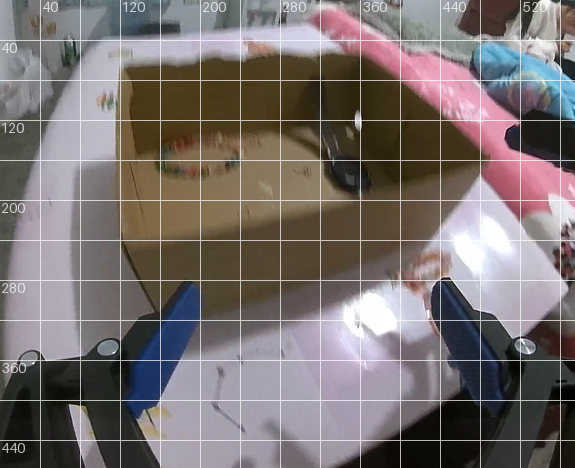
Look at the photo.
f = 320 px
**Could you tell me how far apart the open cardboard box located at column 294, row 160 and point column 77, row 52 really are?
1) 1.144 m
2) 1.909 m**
2) 1.909 m

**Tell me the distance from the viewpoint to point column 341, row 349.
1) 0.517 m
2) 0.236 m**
2) 0.236 m

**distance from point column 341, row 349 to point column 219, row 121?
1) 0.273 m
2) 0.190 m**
1) 0.273 m

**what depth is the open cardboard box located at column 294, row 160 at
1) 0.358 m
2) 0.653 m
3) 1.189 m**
1) 0.358 m

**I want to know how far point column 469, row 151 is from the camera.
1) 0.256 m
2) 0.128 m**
1) 0.256 m

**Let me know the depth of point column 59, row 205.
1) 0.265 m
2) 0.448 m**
1) 0.265 m

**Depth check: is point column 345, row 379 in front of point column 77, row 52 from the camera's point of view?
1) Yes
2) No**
1) Yes

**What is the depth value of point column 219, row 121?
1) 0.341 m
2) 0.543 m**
1) 0.341 m

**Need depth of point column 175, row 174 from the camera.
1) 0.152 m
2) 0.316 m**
2) 0.316 m

